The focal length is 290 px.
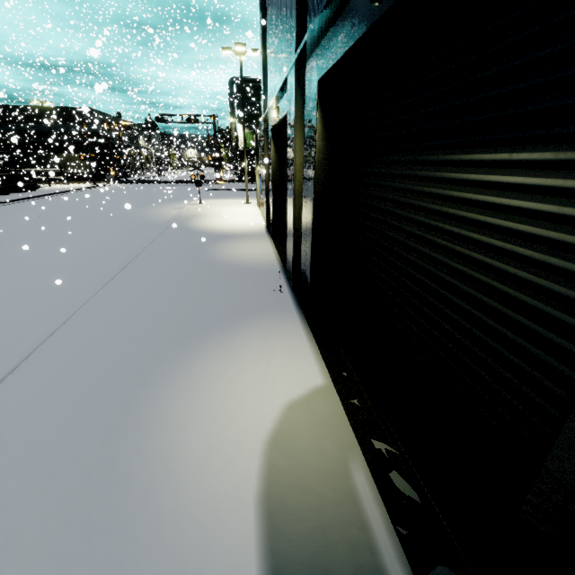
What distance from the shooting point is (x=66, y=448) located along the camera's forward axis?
11.0ft

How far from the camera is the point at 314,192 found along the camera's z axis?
18.3ft

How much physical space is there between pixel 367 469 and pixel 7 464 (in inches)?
157

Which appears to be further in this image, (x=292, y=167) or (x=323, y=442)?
(x=292, y=167)

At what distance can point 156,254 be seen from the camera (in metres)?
10.4

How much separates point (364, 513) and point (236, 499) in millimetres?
1252

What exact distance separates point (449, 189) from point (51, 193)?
3879 centimetres

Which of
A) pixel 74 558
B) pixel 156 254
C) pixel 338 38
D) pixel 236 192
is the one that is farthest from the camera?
pixel 236 192

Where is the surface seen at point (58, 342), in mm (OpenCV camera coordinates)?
(-4256, 1029, 5352)

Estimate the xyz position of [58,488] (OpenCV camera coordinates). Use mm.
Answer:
(-2352, 2065, 2957)

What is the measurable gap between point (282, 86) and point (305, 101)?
1.99 metres

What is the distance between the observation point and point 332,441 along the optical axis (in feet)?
11.4

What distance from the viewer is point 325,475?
309 cm

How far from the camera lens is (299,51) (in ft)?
16.3

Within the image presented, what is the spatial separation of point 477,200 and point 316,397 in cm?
313

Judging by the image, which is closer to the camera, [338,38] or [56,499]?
[56,499]

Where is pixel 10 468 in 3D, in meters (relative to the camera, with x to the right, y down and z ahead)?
(-3.04, 1.98, 3.15)

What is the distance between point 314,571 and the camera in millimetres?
2371

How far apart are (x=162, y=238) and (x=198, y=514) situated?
11729 millimetres

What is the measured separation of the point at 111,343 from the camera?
17.5 ft

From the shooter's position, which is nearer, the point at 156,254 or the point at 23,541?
the point at 23,541

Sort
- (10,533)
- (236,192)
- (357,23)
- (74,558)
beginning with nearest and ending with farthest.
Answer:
(74,558) → (10,533) → (357,23) → (236,192)

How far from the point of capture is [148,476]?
3084 mm
